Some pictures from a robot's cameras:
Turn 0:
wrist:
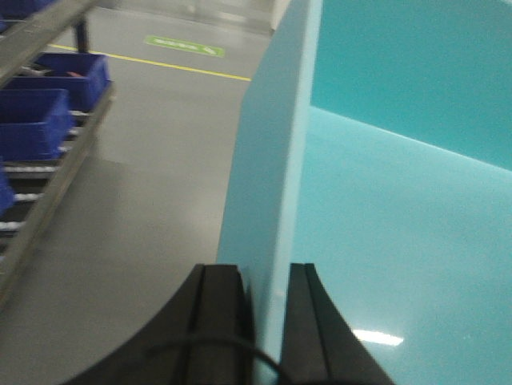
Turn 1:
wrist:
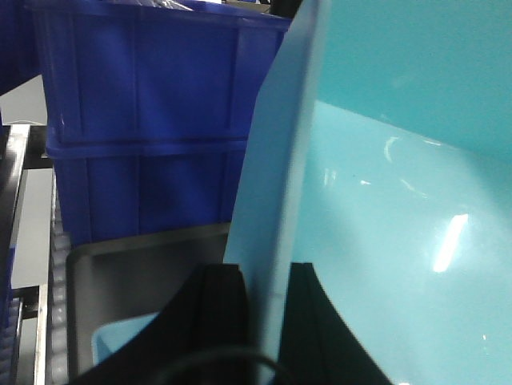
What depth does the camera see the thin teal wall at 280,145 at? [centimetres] 12.8 centimeters
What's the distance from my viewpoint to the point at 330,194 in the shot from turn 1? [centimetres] 22.4 centimeters
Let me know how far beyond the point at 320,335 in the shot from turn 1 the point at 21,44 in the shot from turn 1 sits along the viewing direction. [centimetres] 63.9 centimeters
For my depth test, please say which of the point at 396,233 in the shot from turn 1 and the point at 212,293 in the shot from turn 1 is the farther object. the point at 396,233 in the shot from turn 1
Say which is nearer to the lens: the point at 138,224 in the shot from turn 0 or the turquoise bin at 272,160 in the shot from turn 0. the turquoise bin at 272,160 in the shot from turn 0
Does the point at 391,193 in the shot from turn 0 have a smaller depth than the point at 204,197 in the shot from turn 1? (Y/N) Y
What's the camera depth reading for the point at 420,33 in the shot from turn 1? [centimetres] 22.1 centimeters
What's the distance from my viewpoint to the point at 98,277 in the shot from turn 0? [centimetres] 142.1 centimeters
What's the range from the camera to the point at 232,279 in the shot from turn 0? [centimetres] 10.9 centimeters
